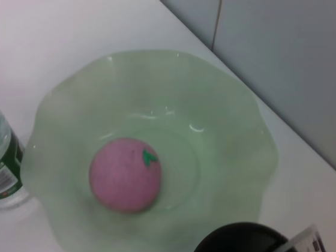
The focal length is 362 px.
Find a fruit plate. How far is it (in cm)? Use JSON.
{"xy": [249, 138], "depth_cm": 35.4}
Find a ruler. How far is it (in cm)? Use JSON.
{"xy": [297, 248], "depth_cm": 22.7}
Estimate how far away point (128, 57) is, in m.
0.359
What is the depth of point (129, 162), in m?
0.305
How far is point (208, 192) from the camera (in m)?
0.358
